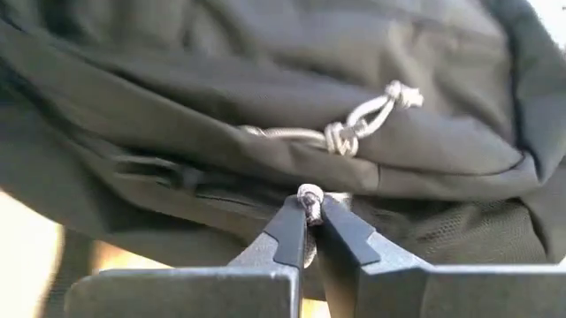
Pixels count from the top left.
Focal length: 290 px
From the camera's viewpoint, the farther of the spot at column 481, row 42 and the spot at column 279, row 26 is the spot at column 481, row 42.
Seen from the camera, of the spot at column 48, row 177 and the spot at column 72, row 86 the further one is the spot at column 48, row 177.
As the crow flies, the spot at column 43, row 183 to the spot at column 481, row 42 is 308 mm.
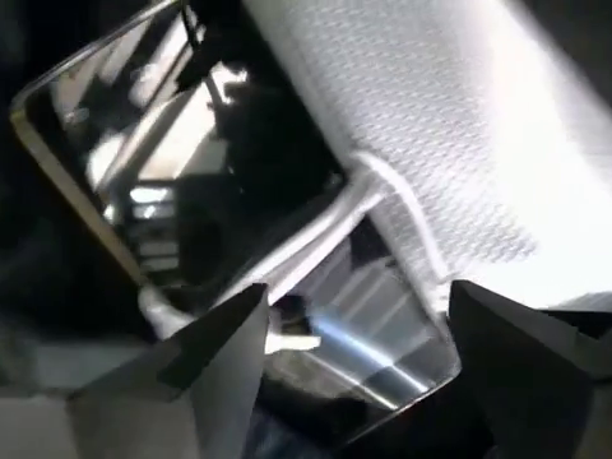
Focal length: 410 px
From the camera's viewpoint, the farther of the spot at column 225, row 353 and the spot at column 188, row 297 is the spot at column 188, row 297.
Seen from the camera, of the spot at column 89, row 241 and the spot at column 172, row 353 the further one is the spot at column 89, row 241.
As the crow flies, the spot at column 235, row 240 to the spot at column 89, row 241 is 51 mm.
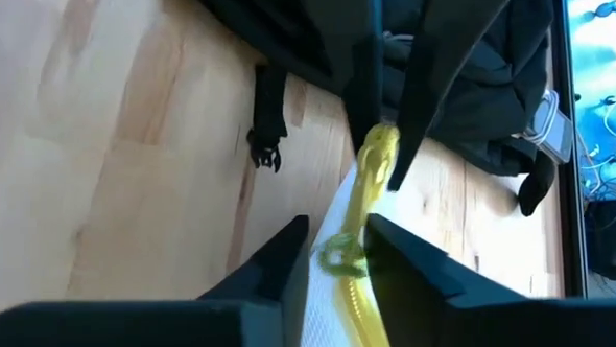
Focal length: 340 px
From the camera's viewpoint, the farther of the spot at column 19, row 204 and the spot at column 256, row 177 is the spot at column 256, row 177.
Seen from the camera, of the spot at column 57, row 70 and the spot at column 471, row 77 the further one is the spot at column 471, row 77.
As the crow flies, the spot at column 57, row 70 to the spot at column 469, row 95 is 337 mm.
